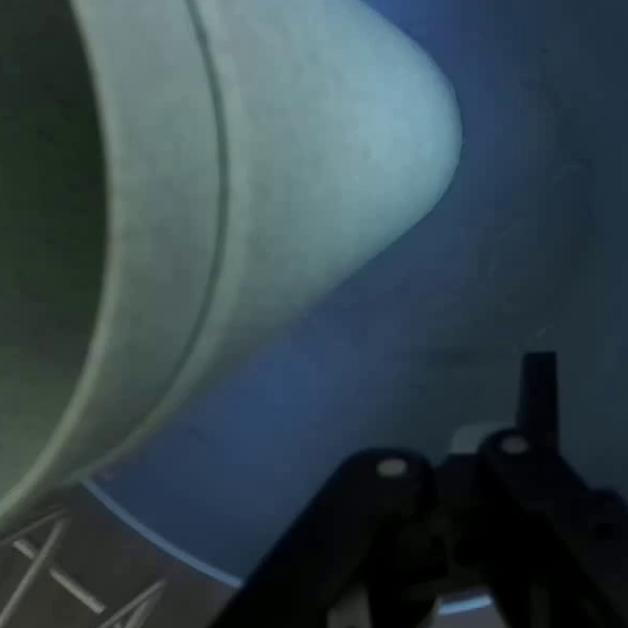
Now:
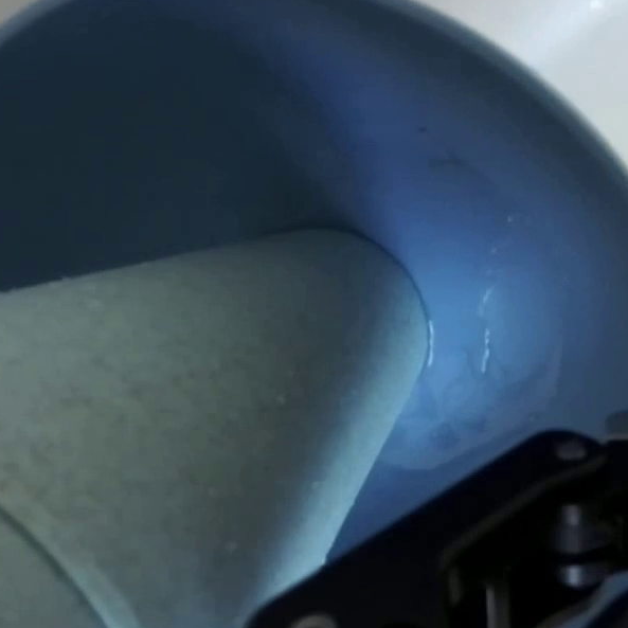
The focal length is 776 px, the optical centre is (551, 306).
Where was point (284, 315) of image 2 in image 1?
out of view
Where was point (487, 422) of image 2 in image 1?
out of view
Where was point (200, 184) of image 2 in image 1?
out of view
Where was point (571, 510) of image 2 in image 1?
on the gripper
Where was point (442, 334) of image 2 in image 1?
out of view
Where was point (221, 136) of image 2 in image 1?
out of view
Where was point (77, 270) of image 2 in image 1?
out of view
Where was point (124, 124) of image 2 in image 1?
out of view
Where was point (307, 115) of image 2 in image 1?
out of view
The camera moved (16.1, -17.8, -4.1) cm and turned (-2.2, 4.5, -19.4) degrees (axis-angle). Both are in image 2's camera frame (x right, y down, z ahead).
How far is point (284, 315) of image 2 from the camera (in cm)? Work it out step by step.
In image 1: out of view, so can't triangulate
Depth by eye: about 14.9 cm
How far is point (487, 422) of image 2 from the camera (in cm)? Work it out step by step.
In image 1: out of view, so can't triangulate
Depth by eye: about 20.7 cm
